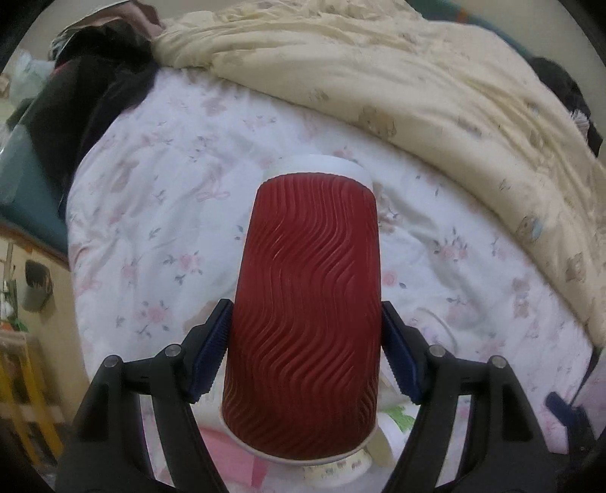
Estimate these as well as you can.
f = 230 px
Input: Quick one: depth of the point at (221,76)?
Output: 370 mm
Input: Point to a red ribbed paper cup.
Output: (303,311)
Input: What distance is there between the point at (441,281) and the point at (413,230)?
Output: 75 mm
